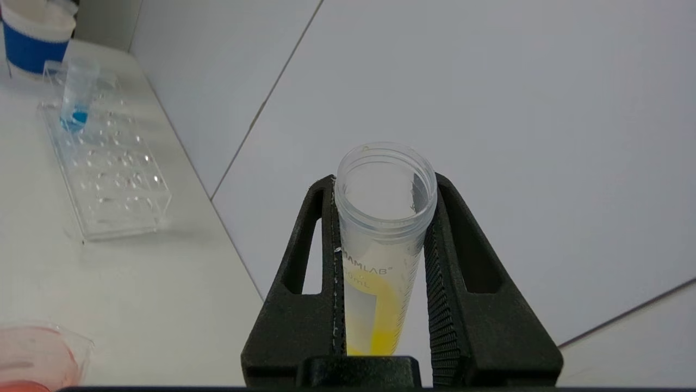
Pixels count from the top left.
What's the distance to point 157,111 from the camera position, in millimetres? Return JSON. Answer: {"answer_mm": 647}
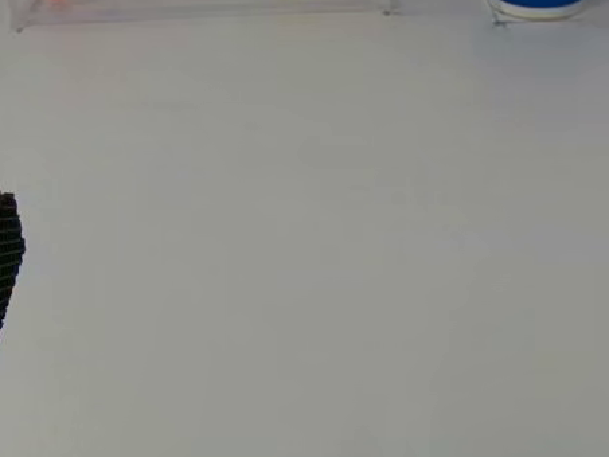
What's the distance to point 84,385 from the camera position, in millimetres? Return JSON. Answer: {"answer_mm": 298}
